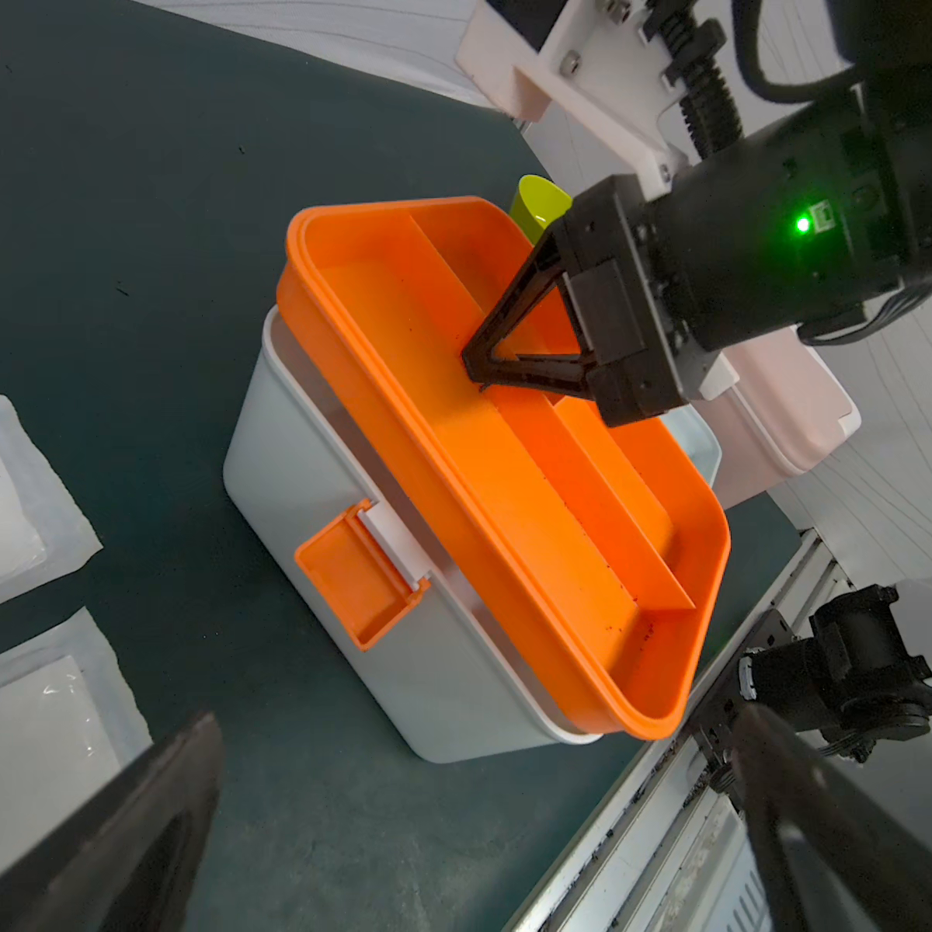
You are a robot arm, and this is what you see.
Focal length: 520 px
* **the orange clasp near (x=360, y=581) sideways correction:** left by 4.4 cm
* **distance camera to the orange clasp near (x=360, y=581):** 20.1 cm
